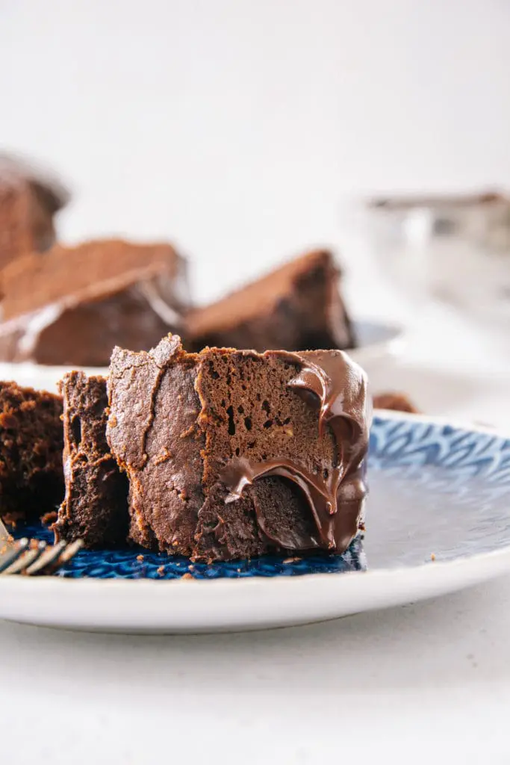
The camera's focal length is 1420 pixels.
Operator: Would the chocolate cake seen at (237,448) make it through a 3 centimetres-wide passage? Return JSON.
Robot: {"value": false}
Operator: The chocolate cake seen at (237,448) or the blurred cake slice seen at (279,311), which one's closer? Return JSON.
Robot: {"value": "chocolate cake"}
Operator: Kindly provide the distance between the chocolate cake seen at (237,448) and the blurred cake slice seen at (279,311). (in cm) Return JSON.
Robot: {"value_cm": 27.9}
